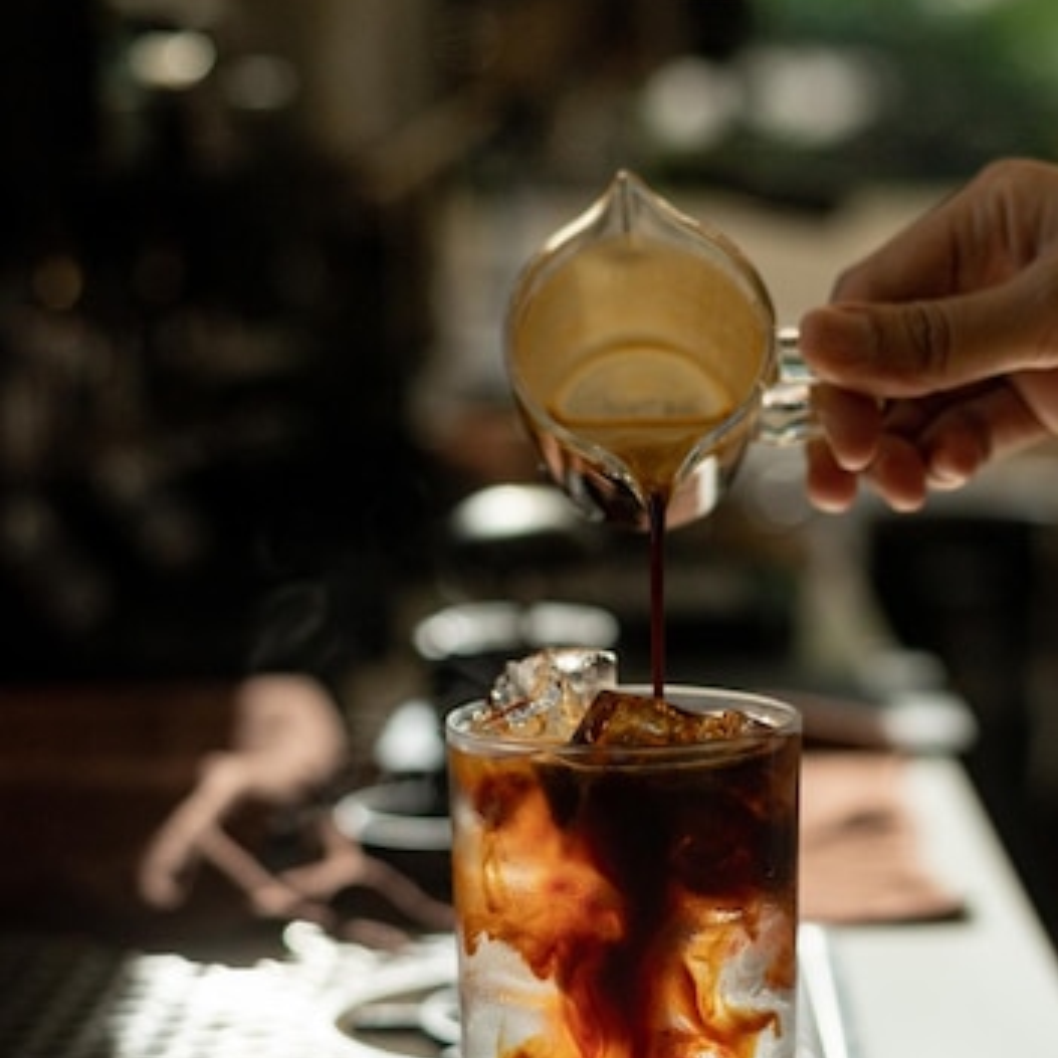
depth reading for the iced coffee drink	795 millimeters
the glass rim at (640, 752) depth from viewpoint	788 millimeters
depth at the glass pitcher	906 millimeters
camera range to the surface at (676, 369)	911 millimeters
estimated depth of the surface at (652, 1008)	796 millimeters
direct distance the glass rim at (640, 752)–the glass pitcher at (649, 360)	147 millimeters
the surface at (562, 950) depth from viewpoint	800 millimeters
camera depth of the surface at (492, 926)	810 millimeters
